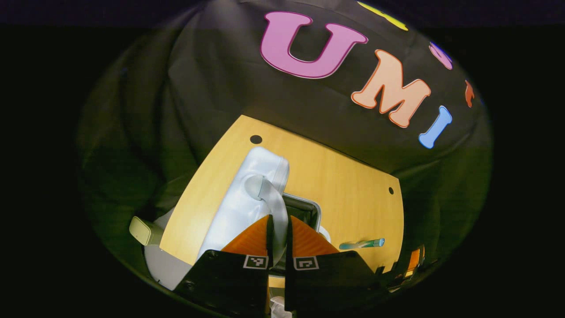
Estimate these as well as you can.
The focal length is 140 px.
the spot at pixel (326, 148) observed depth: 512 mm
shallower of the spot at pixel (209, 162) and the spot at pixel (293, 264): the spot at pixel (293, 264)
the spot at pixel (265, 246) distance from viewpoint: 82 mm
